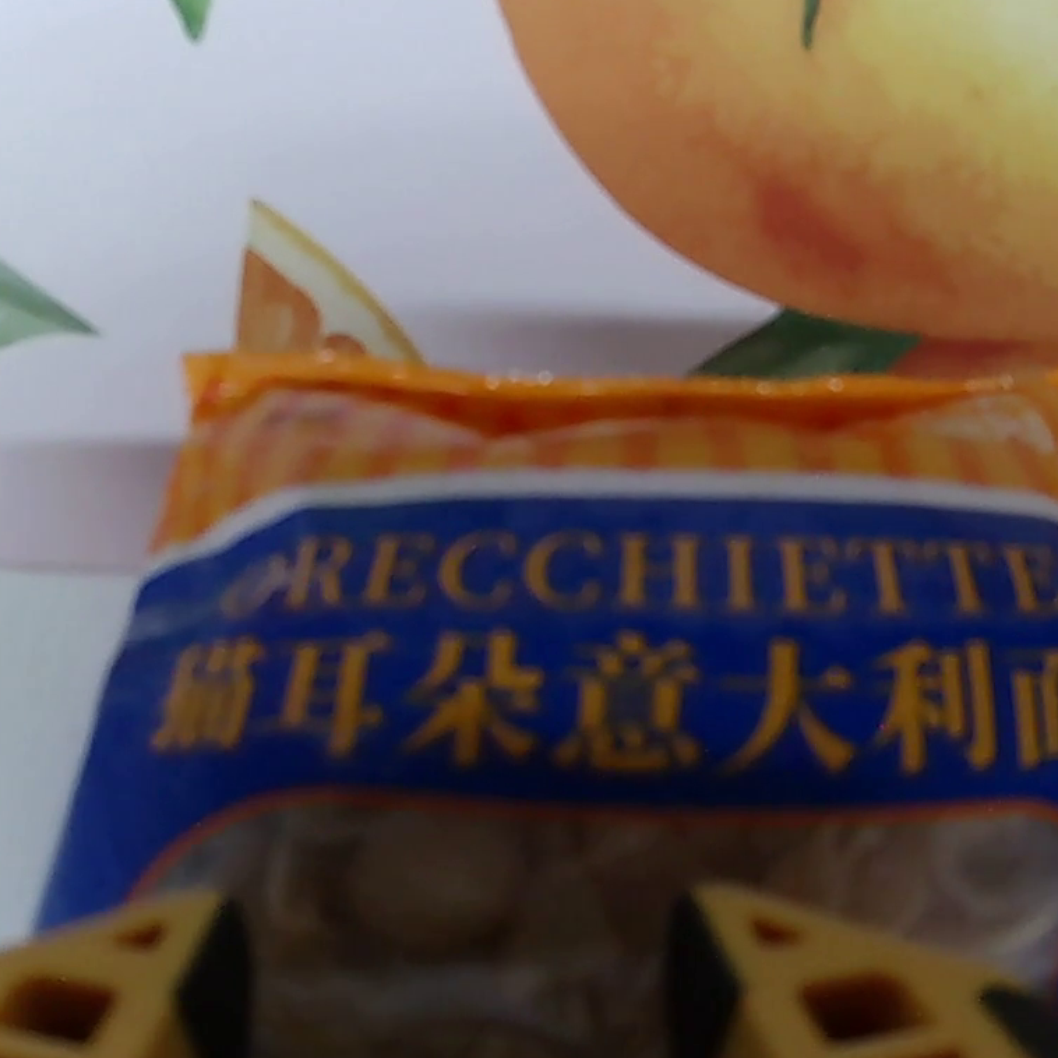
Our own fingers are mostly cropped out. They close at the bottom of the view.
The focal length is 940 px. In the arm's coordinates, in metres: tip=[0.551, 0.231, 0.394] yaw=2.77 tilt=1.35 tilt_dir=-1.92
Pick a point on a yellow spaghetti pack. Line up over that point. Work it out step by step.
Yellow spaghetti pack: at (475, 667)
Spot straight below the gripper: (480, 960)
Gap right in the image ≈ 0.001 m
Gap up in the image ≈ 0.036 m
Image right, in the arm's axes = (cos(yaw), sin(yaw)) = (cos(2.77), sin(2.77)) = (-0.932, 0.363)
Image up, in the arm's axes = (-sin(yaw), cos(yaw)) = (-0.363, -0.932)
Move = gap right × image right + gap up × image up = 0.001 × (-0.932, 0.363) + 0.036 × (-0.363, -0.932) = (-0.014, -0.033) m
New position = tip + move = (0.551, 0.231) + (-0.014, -0.033) = (0.537, 0.198) m
Length of the move = √((-0.014)² + (-0.033)²) = 0.036 m
Lined up to begin with (within 0.02 m)? 0.036 ≥ 0.02, so no
